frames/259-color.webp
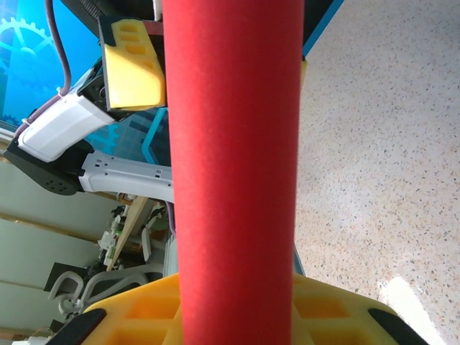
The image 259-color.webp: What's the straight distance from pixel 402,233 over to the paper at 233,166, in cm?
Approx. 32.5 centimeters.
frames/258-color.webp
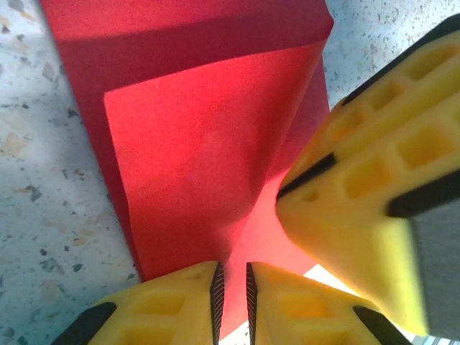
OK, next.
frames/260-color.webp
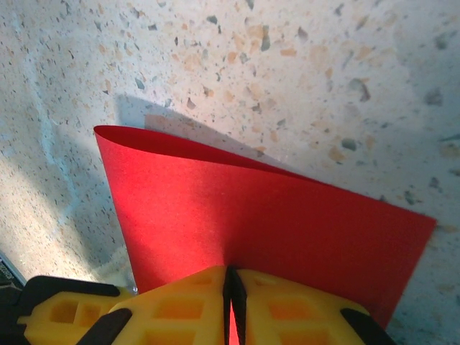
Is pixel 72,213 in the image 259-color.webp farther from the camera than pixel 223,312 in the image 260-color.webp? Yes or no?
Yes.
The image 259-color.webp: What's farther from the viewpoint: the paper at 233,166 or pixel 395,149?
Pixel 395,149.
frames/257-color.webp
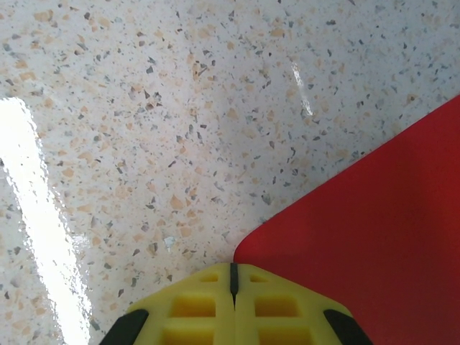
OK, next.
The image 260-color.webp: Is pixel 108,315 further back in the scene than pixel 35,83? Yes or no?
No.
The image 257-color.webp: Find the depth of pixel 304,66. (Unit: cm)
Approx. 11.1 centimeters.
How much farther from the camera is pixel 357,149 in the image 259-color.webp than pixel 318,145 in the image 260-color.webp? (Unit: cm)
34.3 centimeters.
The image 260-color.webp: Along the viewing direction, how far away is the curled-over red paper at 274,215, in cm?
Approx. 7.1 centimeters.
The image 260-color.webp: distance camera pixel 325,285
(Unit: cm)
Approx. 7.0 centimeters.
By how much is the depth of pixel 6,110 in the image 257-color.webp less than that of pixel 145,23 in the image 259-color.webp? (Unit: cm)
10.5 centimeters.
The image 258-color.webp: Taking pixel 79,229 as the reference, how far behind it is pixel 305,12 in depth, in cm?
Approx. 3.5 centimeters.
